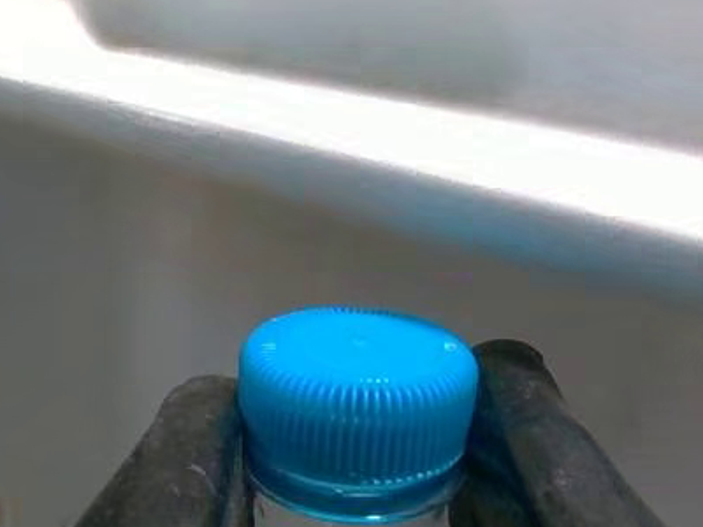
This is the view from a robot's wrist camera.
What's the range from the camera to the blue cap in inches?
2.9
How wide should I open the fingers to get around the blue cap in inches?
1.0
